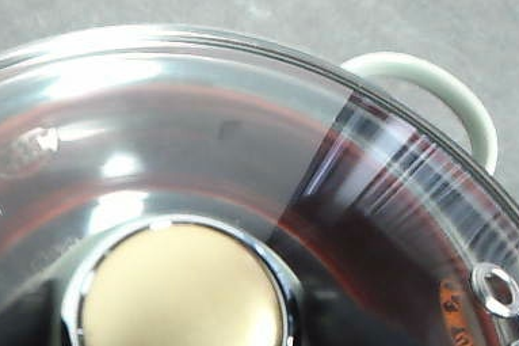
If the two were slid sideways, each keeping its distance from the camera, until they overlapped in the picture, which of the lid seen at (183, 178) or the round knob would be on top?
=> the round knob
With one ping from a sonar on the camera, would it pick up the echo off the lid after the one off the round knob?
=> yes
